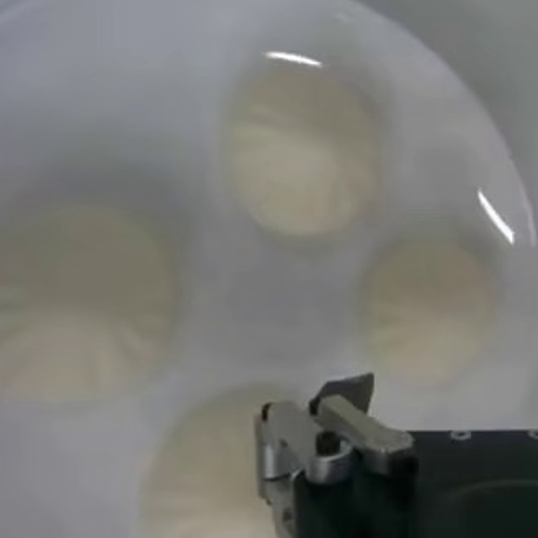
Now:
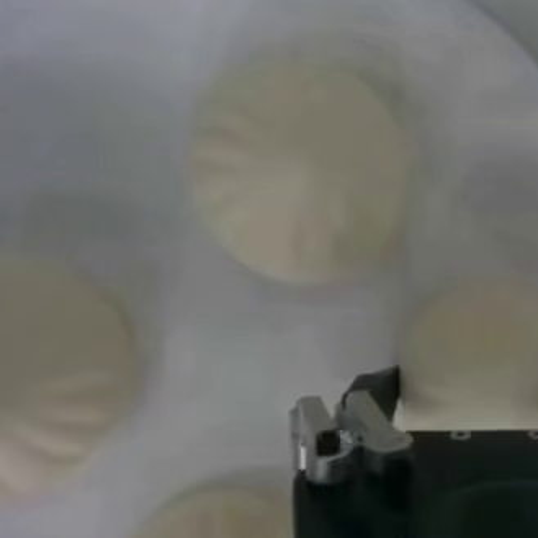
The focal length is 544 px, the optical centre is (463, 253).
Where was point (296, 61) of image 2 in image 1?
[296, 75]
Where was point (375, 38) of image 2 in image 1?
[352, 61]
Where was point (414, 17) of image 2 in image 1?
[380, 48]
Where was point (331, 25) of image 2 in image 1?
[322, 51]
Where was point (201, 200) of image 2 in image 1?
[226, 173]
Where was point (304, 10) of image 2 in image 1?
[304, 40]
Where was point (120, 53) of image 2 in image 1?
[173, 62]
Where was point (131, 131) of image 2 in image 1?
[176, 120]
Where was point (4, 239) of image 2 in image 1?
[79, 197]
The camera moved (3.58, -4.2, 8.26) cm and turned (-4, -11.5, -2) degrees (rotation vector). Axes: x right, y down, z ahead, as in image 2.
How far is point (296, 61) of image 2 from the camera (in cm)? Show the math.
Same point in image 1: (296, 75)
Lens distortion: small
Corrected for the turn = (296, 75) rotated by (4, 11.5, 2) degrees = (414, 36)
Disparity in x = 414 - 296 = 118 px
Pixels from centre = 414 - 463 = -49 px
Depth = (focal length · move right - pixels from centre · move ahead) / disparity = (544 · 3.58 - (-49) · 8.26) / 118 = (1947.52 - (-404.74)) / 118 = 2352.26 / 118 = 19.9 cm
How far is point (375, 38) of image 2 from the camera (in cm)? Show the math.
Same point in image 1: (352, 61)
Lens distortion: small
Corrected for the turn = (352, 61) rotated by (4, 11.5, 2) degrees = (469, 19)
Disparity in x = 469 - 375 = 94 px
Pixels from centre = 469 - 463 = 6 px
Depth = (focal length · move right - pixels from centre · move ahead) / disparity = (544 · 3.58 - 6 · 8.26) / 94 = (1947.52 - 49.56) / 94 = 1897.96 / 94 = 20.2 cm
